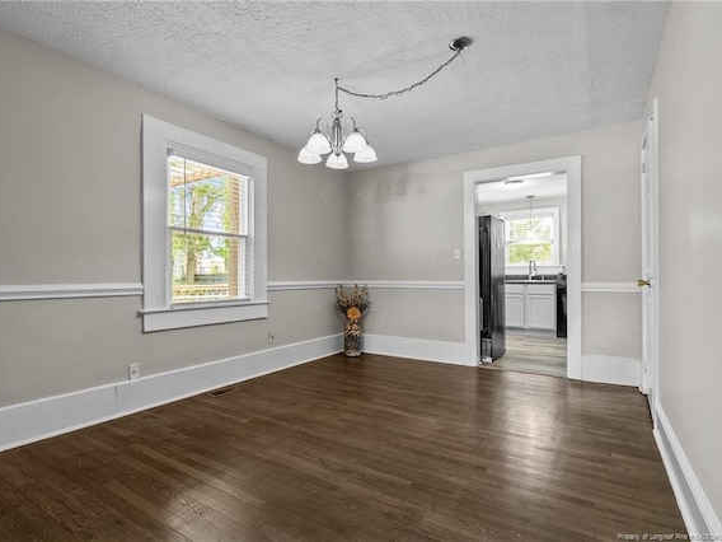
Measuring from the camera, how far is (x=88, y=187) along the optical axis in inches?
105

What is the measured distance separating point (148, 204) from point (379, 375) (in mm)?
2597

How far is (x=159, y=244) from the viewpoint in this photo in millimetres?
3086

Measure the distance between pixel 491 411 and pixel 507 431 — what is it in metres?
0.38

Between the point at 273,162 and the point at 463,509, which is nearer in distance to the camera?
the point at 463,509

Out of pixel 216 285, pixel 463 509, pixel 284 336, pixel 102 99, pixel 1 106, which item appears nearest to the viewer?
pixel 463 509

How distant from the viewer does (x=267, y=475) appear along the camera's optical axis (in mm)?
2015

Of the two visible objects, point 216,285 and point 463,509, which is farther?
point 216,285

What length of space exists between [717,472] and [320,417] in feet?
6.91

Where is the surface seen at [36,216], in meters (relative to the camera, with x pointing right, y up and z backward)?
(-2.02, 0.34, -2.41)

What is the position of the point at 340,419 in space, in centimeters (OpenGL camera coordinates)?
(-15, -104, -281)

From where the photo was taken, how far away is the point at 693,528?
155 cm

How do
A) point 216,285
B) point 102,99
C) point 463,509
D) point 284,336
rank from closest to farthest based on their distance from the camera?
point 463,509
point 102,99
point 216,285
point 284,336

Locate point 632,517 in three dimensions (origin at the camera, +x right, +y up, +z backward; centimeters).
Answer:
(112, -101, -169)

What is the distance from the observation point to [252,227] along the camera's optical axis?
156 inches

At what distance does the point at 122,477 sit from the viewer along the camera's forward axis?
196 centimetres

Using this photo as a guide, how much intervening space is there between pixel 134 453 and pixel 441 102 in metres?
3.29

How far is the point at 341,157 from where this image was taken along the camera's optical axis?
3065 mm

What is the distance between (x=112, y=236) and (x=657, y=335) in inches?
145

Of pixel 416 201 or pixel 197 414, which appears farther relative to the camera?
pixel 416 201

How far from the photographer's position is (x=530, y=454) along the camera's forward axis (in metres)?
2.27

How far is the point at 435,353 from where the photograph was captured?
15.6 ft

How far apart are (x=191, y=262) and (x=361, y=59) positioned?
212 centimetres
